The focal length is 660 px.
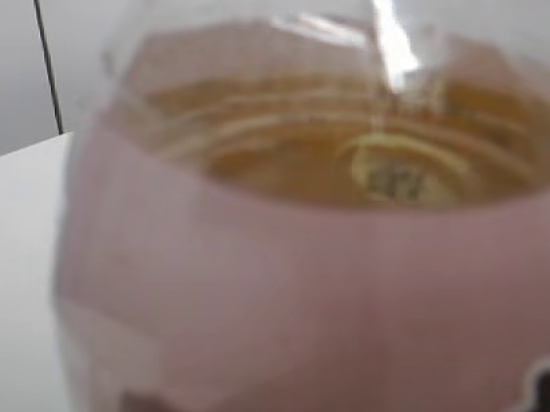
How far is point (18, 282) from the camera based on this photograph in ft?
1.062

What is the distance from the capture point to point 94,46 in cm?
58.7

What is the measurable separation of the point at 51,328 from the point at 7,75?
318 millimetres

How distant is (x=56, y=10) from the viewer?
55.6 cm

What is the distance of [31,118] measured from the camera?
0.570 metres

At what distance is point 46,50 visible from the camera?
56.3 cm

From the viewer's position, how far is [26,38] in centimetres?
54.6

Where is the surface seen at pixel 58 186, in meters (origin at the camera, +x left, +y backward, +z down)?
(0.132, -0.412, -0.012)

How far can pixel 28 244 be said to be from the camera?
0.353 meters

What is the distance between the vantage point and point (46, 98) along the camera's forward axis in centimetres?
57.6

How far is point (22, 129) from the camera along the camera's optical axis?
0.567 metres

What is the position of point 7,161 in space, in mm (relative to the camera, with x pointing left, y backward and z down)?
(175, -444, -29)

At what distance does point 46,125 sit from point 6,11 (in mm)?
99

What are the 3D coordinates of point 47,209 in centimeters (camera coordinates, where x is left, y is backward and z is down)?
(12.9, -38.5, 0.2)
